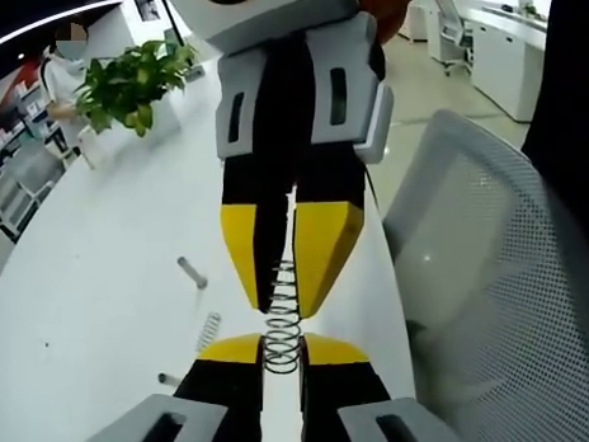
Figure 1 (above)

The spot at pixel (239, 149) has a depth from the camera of 11.6 centimeters.
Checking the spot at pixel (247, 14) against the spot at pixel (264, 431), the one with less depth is the spot at pixel (247, 14).
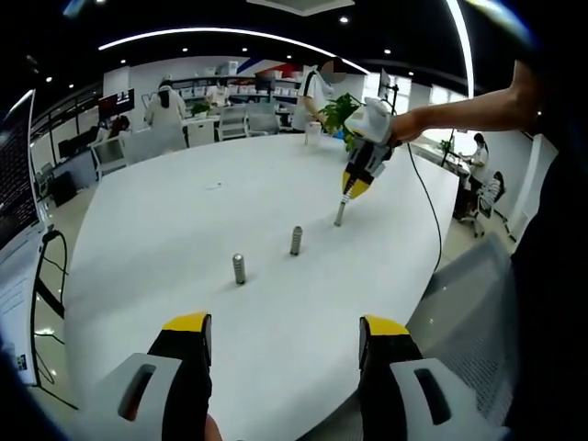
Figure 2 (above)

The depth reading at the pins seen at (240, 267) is 26.5 centimeters.
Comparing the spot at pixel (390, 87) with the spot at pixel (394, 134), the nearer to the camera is the spot at pixel (394, 134).
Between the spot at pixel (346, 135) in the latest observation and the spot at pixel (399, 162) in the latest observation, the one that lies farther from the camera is the spot at pixel (399, 162) in the latest observation.
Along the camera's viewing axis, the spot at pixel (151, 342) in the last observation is 18.3 centimeters out.
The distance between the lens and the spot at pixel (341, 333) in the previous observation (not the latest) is 26.0 centimeters.
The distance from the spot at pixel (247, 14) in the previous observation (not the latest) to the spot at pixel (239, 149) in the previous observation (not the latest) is 6.2 centimeters.
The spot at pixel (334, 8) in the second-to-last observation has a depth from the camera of 8.5 centimeters.
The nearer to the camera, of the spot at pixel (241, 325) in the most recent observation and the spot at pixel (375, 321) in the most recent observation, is the spot at pixel (375, 321) in the most recent observation.
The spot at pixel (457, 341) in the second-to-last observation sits 23.1 centimeters from the camera.
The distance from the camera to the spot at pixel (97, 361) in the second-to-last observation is 27.5 centimeters.
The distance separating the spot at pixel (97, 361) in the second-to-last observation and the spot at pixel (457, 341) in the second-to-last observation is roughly 47.3 centimeters.
